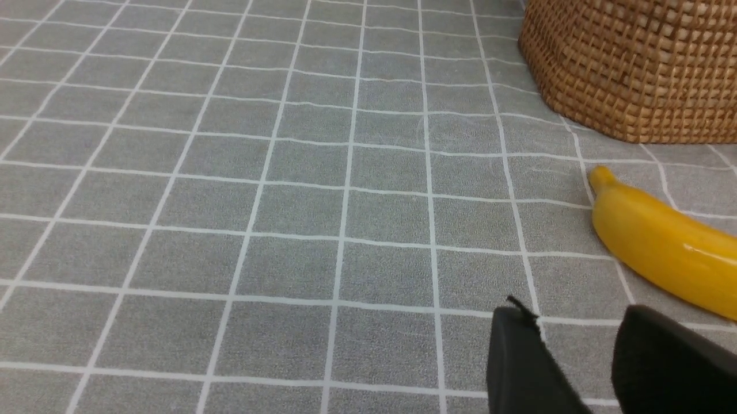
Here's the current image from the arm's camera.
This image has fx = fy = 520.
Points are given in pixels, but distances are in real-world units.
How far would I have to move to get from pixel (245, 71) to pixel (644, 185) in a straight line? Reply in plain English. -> A straight line from pixel (245, 71) to pixel (644, 185) would be 269mm long.
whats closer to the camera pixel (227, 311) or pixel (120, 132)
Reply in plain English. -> In this photo, of pixel (227, 311) and pixel (120, 132), the one closer to the camera is pixel (227, 311).
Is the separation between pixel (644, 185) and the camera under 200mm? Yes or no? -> No
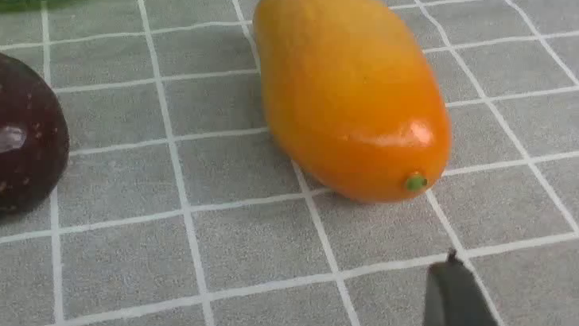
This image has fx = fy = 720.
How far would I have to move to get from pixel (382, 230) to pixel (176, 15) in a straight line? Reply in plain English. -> A straight line from pixel (382, 230) to pixel (176, 15) would be 159mm long.
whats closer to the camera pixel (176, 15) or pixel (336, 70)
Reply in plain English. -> In this photo, of pixel (176, 15) and pixel (336, 70), the one closer to the camera is pixel (336, 70).
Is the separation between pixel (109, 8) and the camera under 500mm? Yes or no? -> Yes
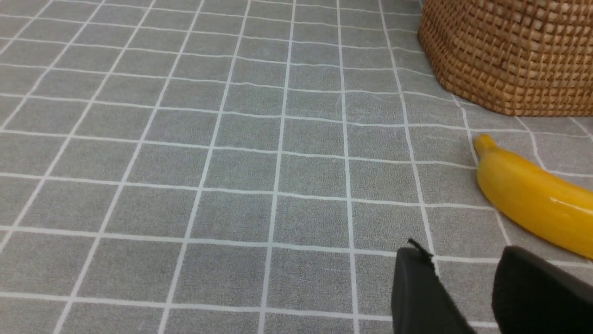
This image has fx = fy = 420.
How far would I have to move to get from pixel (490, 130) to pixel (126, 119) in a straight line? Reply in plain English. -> A straight line from pixel (490, 130) to pixel (126, 119) would be 272mm long.
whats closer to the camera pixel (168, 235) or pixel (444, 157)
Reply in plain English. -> In this photo, of pixel (168, 235) and pixel (444, 157), the one closer to the camera is pixel (168, 235).
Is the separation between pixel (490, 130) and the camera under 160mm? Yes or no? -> No
